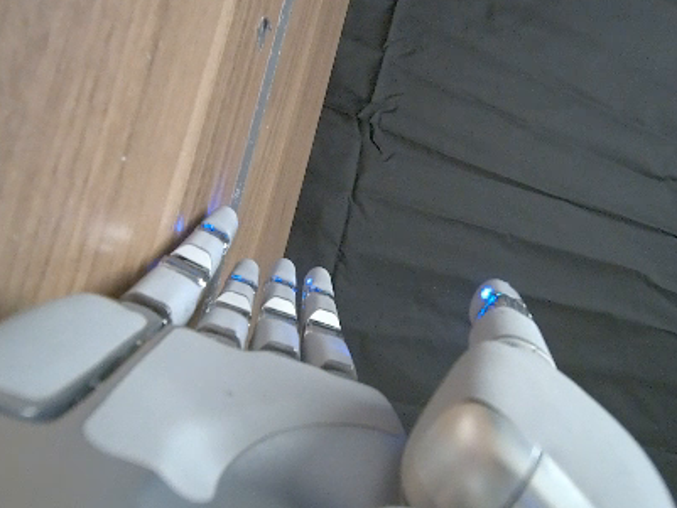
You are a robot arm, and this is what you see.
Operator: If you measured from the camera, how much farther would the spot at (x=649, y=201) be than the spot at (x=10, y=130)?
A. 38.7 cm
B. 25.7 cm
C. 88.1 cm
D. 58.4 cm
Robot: D
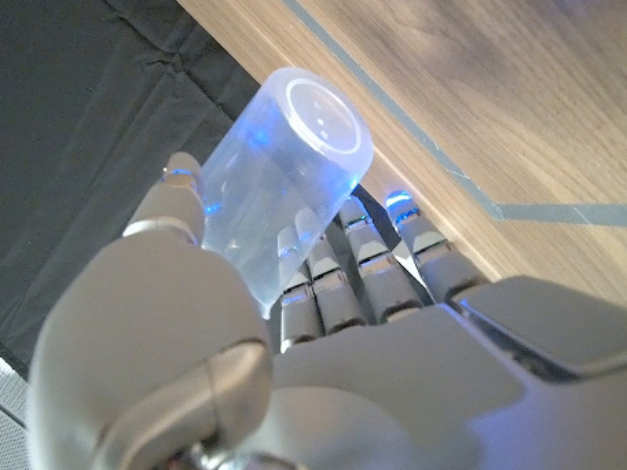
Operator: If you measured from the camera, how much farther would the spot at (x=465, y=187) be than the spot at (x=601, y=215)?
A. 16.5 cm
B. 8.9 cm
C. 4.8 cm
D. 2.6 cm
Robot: B
